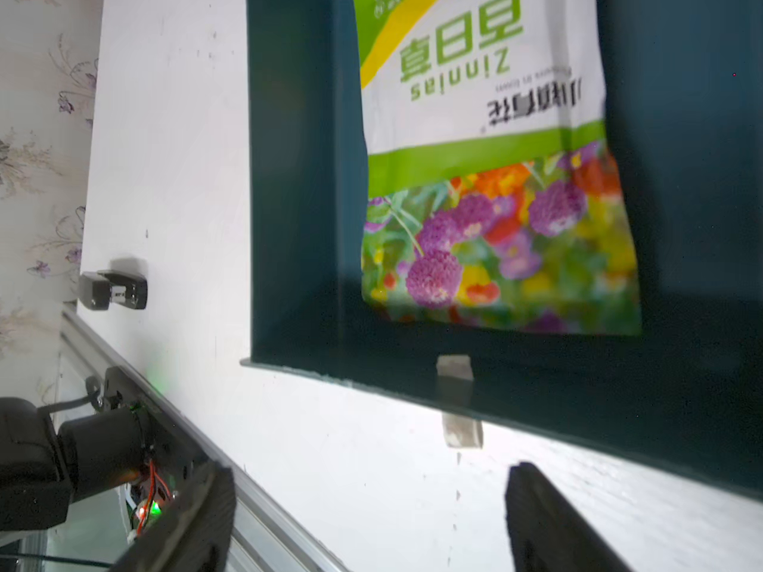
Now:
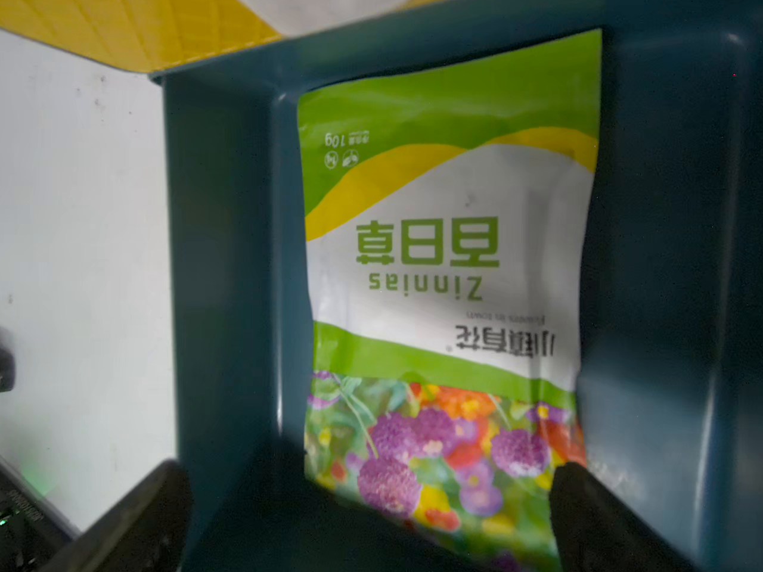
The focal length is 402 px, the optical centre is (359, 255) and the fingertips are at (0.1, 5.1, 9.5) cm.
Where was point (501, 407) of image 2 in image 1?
[535, 170]
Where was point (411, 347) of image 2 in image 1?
[449, 141]
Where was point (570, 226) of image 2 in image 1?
out of view
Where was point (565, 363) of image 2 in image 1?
[593, 99]
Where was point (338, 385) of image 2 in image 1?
[389, 205]
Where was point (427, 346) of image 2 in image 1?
[463, 135]
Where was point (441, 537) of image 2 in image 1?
[484, 315]
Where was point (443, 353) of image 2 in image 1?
[478, 136]
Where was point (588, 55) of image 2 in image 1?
out of view
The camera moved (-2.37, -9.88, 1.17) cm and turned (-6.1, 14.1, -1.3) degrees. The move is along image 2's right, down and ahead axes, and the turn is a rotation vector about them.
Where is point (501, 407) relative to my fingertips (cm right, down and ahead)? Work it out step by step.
Same point in image 1: (535, 170)
Lens distortion: small
Without the rotation = (535, 170) rotated by (6.1, -14.1, 1.3) degrees = (432, 135)
Shift in y = 135 - 407 = -272 px
Pixels from centre = 135 - 255 = -120 px
Depth = (focal length * move down - pixels from centre * move ahead) / shift = (402 * (-9.88) - (-120) * 1.17) / (-272) = (-3971.76 - (-140.4)) / (-272) = -3831.36 / (-272) = 14.1 cm
Right of the camera ≈ 5.0 cm
Down from the camera ≈ 5.0 cm
Offset = (right, down, depth) - fingertips = (5.0, 5.0, 14.1) - (0.1, 5.1, 9.5) = (4.9, -0.1, 4.6) cm
Would closing now pinch that exact spot? no
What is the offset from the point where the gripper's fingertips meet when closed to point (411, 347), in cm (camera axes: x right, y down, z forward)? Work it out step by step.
Same point in image 1: (449, 141)
Lens distortion: small
Without the rotation = (449, 141) rotated by (6.1, -14.1, 1.3) degrees = (353, 98)
Shift in y = 98 - 347 = -249 px
Pixels from centre = 98 - 255 = -157 px
Depth = (focal length * move down - pixels from centre * move ahead) / shift = (402 * (-9.88) - (-157) * 1.17) / (-249) = (-3971.76 - (-183.69)) / (-249) = -3788.07 / (-249) = 15.2 cm
Right of the camera ≈ 2.0 cm
Down from the camera ≈ 3.2 cm
Offset = (right, down, depth) - fingertips = (2.0, 3.2, 15.2) - (0.1, 5.1, 9.5) = (1.9, -1.9, 5.7) cm
Would closing now pinch that exact spot? no
